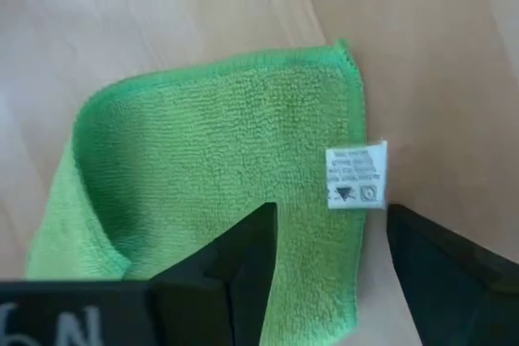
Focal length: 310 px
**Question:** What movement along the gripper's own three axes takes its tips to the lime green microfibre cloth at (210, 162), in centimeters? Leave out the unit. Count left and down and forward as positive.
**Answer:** +4.9, -1.4, +2.6

